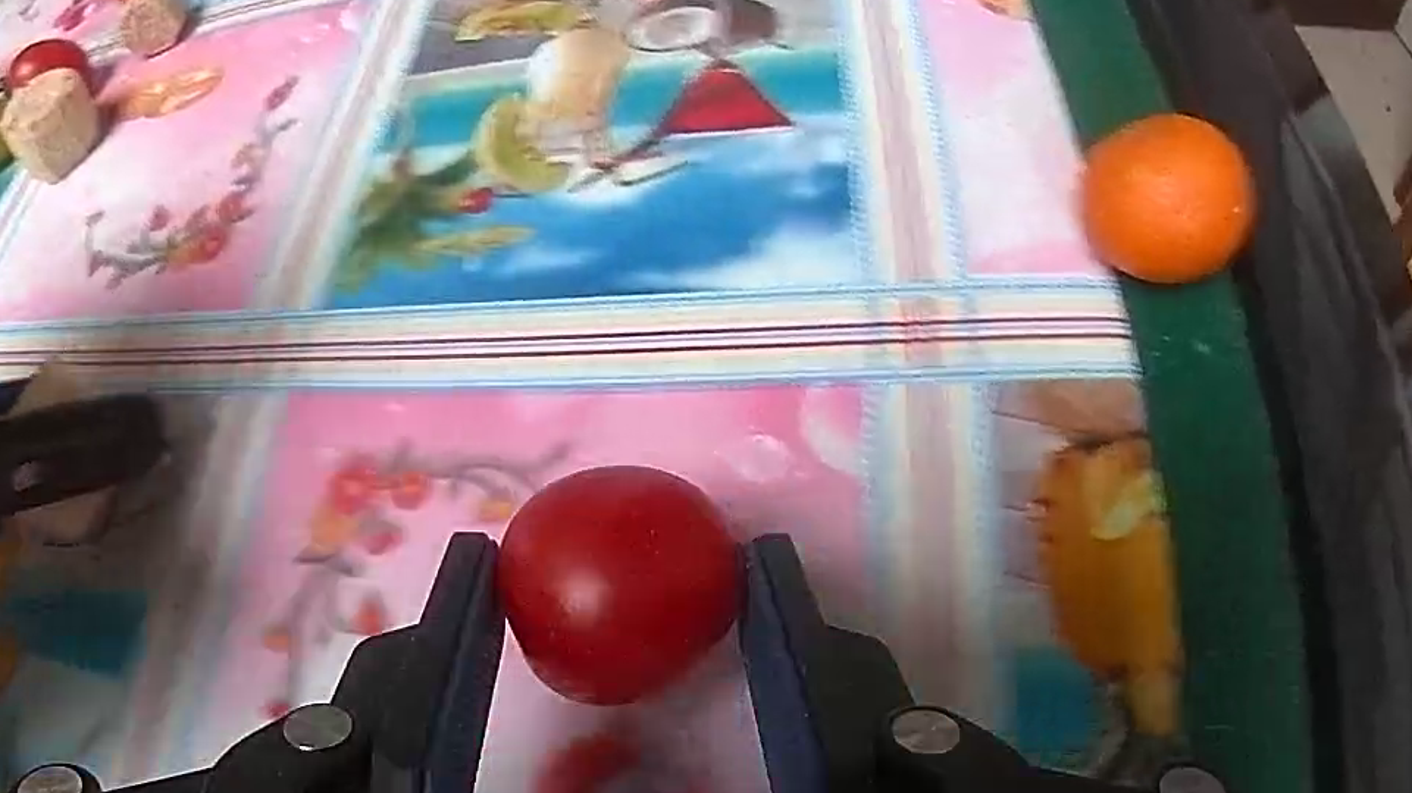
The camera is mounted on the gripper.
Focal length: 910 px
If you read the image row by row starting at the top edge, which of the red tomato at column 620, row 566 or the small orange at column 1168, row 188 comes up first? the small orange
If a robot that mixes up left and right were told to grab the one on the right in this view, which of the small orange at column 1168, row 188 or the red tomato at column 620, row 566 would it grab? the red tomato
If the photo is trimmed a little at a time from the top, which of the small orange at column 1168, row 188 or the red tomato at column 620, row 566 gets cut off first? the small orange
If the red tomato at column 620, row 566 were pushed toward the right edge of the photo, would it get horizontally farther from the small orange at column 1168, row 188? no
